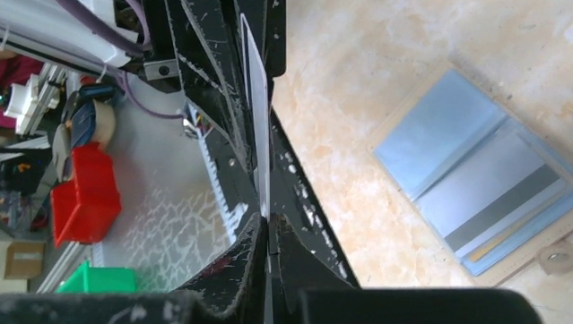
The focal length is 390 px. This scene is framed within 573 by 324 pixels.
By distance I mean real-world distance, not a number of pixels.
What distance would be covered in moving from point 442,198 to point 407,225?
0.040m

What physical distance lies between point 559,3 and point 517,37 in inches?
1.26

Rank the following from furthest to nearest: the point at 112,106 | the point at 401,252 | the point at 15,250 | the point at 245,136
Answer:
1. the point at 15,250
2. the point at 112,106
3. the point at 401,252
4. the point at 245,136

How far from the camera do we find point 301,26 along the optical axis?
46.7 centimetres

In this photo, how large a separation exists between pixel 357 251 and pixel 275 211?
0.113 meters

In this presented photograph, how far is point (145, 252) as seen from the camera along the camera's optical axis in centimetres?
61.1

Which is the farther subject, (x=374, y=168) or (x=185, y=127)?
(x=185, y=127)

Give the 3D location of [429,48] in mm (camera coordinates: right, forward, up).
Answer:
(126, 342, 100)

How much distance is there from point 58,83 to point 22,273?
7.956 ft

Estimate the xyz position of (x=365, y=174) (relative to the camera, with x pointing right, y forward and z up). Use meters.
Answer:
(0.074, 0.363, -0.011)

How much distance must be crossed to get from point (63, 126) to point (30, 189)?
258.0 centimetres

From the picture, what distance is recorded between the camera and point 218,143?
0.531 meters

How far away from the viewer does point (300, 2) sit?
477 mm

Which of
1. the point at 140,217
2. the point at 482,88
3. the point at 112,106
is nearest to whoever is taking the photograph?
the point at 482,88

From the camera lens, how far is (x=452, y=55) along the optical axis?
0.326 metres

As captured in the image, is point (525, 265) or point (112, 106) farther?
point (112, 106)

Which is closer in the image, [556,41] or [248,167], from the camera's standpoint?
[248,167]

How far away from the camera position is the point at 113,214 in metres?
0.695

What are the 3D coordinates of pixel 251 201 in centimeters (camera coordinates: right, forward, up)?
(-4.1, 45.8, -4.7)

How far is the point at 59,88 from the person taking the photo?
125.4cm

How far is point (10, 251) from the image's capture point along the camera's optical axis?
9.605ft

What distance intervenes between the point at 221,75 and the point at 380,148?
224 millimetres

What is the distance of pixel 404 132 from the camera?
0.337m
